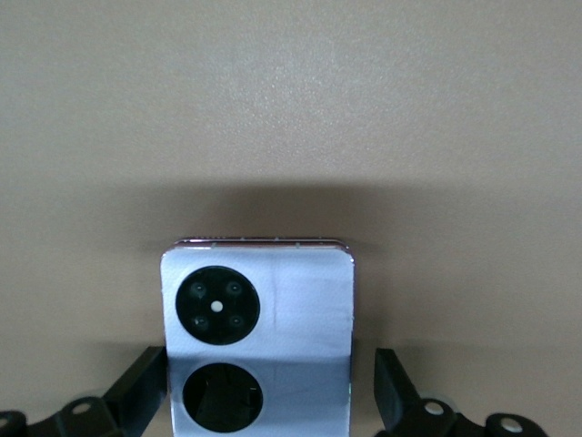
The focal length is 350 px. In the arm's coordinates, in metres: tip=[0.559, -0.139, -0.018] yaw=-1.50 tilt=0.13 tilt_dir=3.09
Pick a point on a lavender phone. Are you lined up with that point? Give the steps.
Lavender phone: at (256, 338)
Where the gripper would land: (271, 355)
Error right in the image ≈ -0.003 m
Error up in the image ≈ 0.023 m
Image right, in the arm's axes = (cos(yaw), sin(yaw)) = (cos(-1.50), sin(-1.50)) = (0.071, -0.997)
Image up, in the arm's axes = (-sin(yaw), cos(yaw)) = (0.997, 0.071)
Move = error right × image right + error up × image up = -0.003 × (0.071, -0.997) + 0.023 × (0.997, 0.071) = (0.023, 0.005) m
Target = tip + move = (0.559, -0.139) + (0.023, 0.005) = (0.582, -0.134) m
Length of the move = √(0.023² + 0.005²) = 0.024 m
Lined up (within 0.02 m)? 0.024 ≥ 0.02, so no
